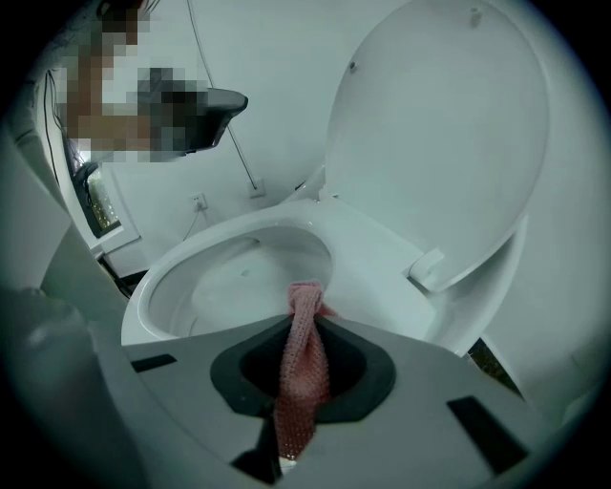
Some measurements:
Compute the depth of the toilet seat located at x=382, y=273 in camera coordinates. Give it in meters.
0.140 meters.
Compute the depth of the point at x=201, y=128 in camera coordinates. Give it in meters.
0.176 meters.
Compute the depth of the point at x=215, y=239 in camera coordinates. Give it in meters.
0.271 meters.
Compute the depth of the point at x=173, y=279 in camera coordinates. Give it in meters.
0.223 meters.
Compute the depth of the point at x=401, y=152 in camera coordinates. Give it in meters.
0.161 meters.
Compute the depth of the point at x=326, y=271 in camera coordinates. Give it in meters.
0.302 meters.
